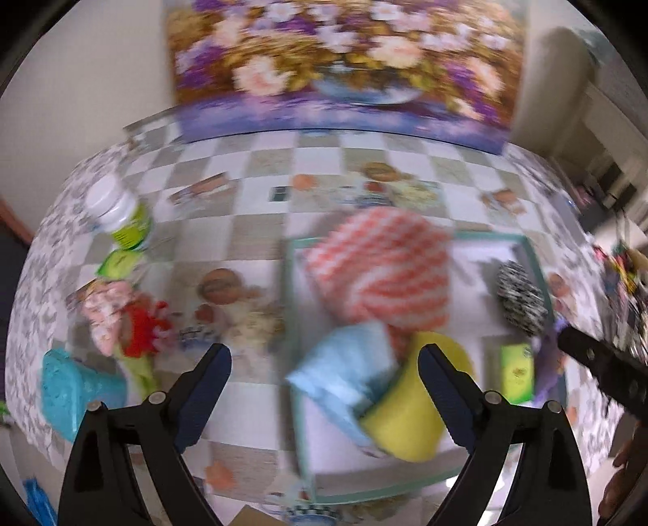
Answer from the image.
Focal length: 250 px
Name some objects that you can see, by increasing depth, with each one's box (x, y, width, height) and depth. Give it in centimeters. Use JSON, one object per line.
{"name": "yellow cloth", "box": [360, 332, 114, 130], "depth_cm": 14.4}
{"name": "white tray", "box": [285, 232, 267, 272], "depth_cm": 16.6}
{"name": "light blue cloth", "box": [287, 321, 112, 126], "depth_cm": 16.8}
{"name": "yellow green box", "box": [501, 344, 33, 61], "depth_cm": 17.7}
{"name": "red toy", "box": [120, 295, 53, 63], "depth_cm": 18.8}
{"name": "red striped cloth", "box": [305, 207, 147, 152], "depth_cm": 20.6}

